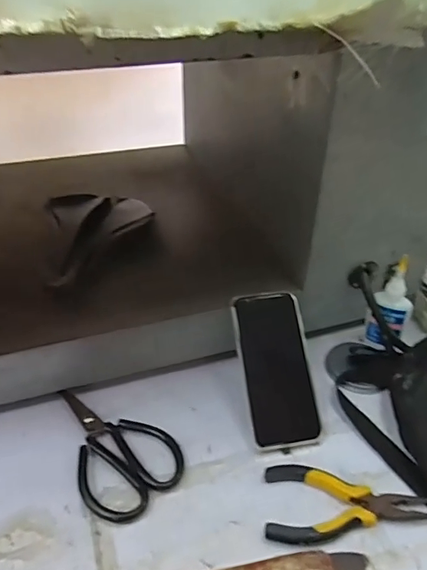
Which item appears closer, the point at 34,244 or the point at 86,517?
the point at 86,517

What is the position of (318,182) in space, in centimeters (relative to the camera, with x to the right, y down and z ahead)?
(10.7, -10.3, 47.2)

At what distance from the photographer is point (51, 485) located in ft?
1.471

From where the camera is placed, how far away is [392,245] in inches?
22.00

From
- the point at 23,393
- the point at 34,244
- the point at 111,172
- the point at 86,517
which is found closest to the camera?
the point at 86,517

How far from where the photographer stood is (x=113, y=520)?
0.424 metres

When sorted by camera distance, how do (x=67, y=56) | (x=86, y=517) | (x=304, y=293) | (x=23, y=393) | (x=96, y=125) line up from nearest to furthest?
(x=67, y=56) < (x=86, y=517) < (x=23, y=393) < (x=304, y=293) < (x=96, y=125)

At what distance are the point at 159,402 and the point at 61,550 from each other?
17.4cm

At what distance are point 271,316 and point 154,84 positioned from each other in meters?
0.573

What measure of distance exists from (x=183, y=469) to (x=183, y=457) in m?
0.013

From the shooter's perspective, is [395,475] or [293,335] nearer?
[395,475]

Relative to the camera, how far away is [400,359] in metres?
0.551

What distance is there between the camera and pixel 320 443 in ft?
1.596

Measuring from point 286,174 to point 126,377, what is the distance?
12.03 inches

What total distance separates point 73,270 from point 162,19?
0.341 meters

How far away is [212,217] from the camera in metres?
0.734

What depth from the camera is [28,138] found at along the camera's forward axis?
0.922 metres

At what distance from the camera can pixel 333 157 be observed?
0.456m

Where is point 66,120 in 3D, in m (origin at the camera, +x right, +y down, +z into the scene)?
(-0.291, -0.326, 0.920)

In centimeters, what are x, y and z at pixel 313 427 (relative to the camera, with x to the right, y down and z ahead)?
(10.4, 14.9, 48.9)

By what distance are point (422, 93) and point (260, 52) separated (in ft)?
0.537

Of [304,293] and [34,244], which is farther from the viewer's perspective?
[34,244]

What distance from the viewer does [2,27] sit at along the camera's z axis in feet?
0.845
